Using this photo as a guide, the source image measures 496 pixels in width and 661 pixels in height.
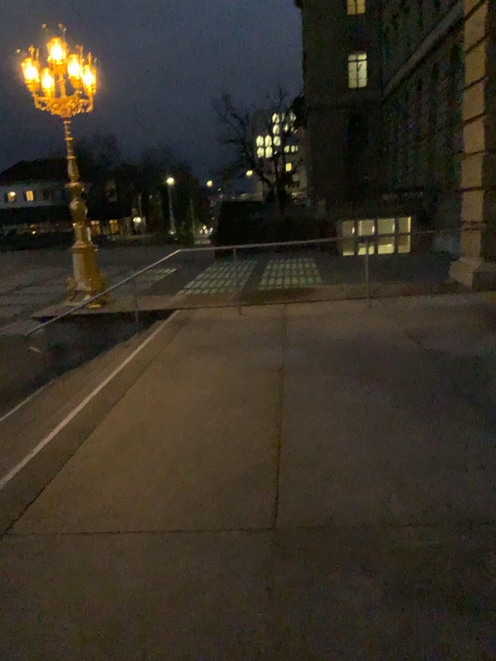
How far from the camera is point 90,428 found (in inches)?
163

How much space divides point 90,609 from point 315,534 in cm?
104

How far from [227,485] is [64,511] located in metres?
0.90

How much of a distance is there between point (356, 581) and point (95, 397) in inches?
129

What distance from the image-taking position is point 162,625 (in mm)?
2109

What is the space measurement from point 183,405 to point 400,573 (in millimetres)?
2466

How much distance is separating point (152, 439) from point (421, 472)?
1.81 metres

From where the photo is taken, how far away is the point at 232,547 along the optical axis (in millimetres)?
2564

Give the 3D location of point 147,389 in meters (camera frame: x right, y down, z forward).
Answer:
(-0.89, 0.59, 4.90)

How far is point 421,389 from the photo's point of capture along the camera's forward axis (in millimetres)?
4395

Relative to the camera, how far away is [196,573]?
7.86ft

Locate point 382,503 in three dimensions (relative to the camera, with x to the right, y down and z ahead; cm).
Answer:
(70, 93, 283)

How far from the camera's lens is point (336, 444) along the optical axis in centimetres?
357

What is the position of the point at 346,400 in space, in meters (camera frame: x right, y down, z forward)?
(0.78, 0.60, 4.32)

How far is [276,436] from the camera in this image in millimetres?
3758

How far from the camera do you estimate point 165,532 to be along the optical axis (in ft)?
8.97

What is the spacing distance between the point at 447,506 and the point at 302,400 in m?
1.74

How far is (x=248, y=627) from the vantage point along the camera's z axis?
207 cm
